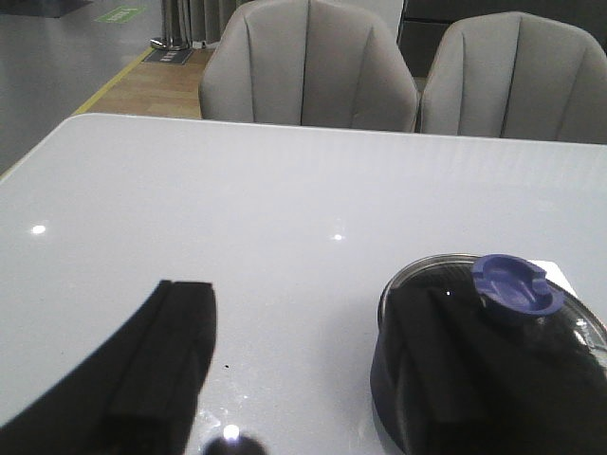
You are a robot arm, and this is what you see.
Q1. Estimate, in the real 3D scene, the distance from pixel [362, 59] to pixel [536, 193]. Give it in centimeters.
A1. About 52.6 centimeters, straight-line.

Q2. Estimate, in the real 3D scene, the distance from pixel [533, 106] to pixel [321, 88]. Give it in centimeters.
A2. About 51.7 centimeters, straight-line.

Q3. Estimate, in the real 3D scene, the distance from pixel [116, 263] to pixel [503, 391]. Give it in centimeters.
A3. About 50.0 centimeters, straight-line.

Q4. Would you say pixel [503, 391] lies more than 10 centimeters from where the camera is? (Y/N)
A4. N

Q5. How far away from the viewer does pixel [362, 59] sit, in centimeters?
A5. The camera is 107.4 centimeters from pixel [362, 59].

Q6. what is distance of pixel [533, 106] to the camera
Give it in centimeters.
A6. About 113.6 centimeters from the camera.

